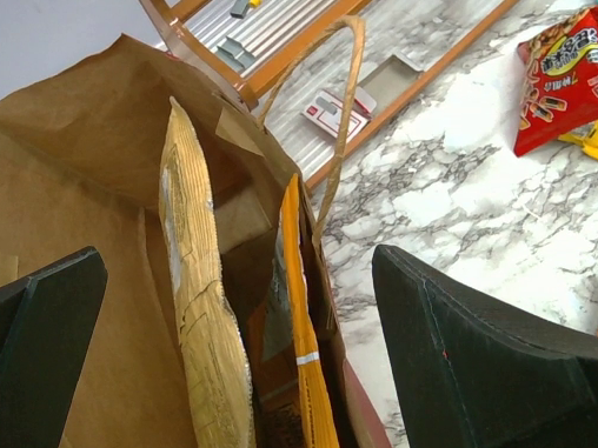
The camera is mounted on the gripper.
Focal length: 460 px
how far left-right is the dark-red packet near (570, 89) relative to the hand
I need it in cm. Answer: Approximately 28.6 cm to the right.
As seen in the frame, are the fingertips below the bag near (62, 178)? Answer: Yes.
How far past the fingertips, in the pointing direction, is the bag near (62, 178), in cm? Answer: Something like 17.0 cm.
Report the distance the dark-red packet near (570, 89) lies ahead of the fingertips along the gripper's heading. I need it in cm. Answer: About 25.2 cm along the axis.
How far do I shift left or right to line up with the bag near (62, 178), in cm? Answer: Estimate: 15.0 cm to the left.
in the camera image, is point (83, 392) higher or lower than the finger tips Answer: Point (83, 392) is lower in the camera image.
